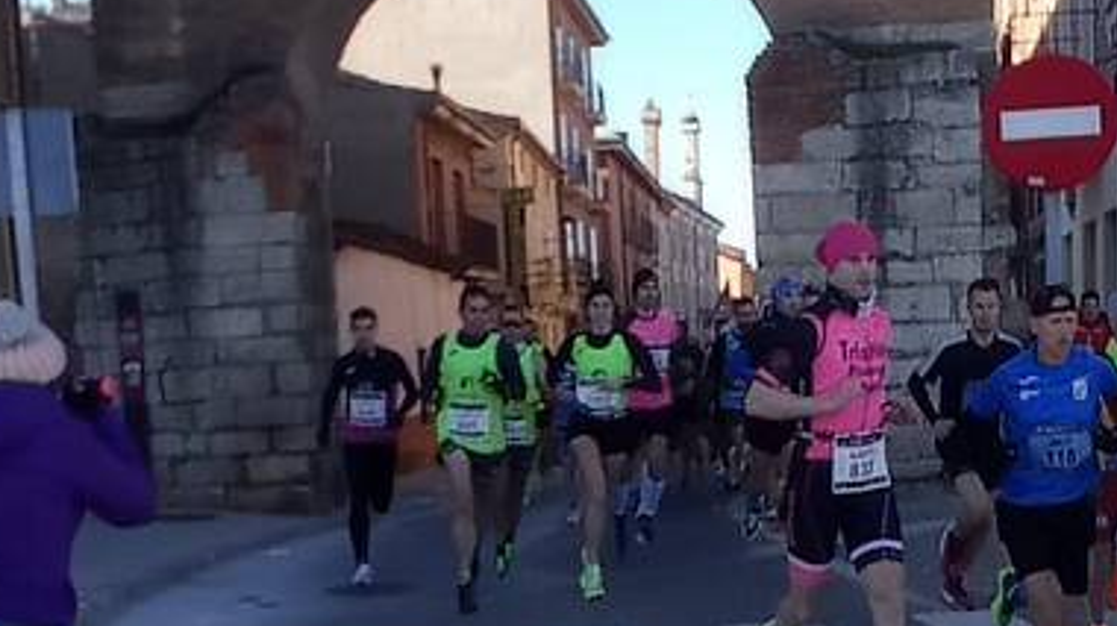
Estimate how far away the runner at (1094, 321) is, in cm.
1410.9
